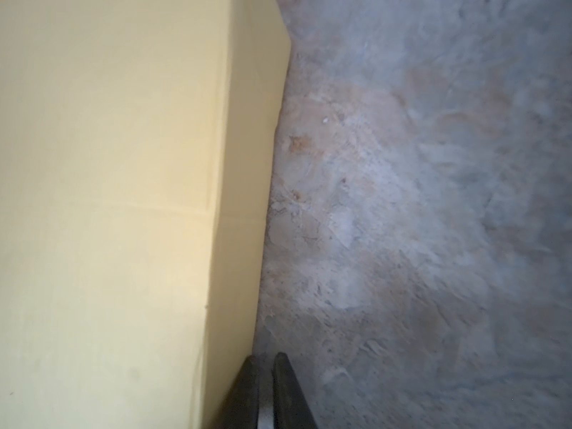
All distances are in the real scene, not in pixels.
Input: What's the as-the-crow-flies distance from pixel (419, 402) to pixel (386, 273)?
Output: approximately 4.1 cm
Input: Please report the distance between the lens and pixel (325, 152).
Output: approximately 9.6 cm
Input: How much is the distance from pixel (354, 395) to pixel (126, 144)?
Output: approximately 11.2 cm
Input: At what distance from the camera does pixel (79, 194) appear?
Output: approximately 7.3 cm
